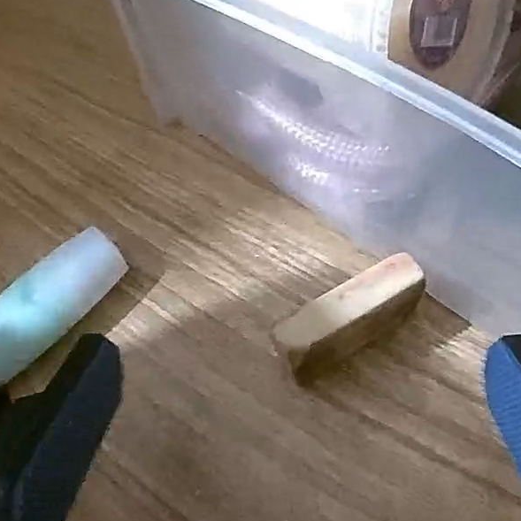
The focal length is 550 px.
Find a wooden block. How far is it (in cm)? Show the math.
Position in the image: (349, 314)
Opposite edges: (285, 358), (423, 272)
Size in pixels = √((423 − 285)² + (358 − 272)²) = 163 px
Actual size ≈ 3.9 cm
Depth = focal length × actual size ÷ size in pixels = 550 × 3.9 ÷ 163 = 13.2 cm
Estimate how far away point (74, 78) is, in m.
0.223
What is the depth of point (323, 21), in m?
0.114
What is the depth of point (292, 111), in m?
0.132
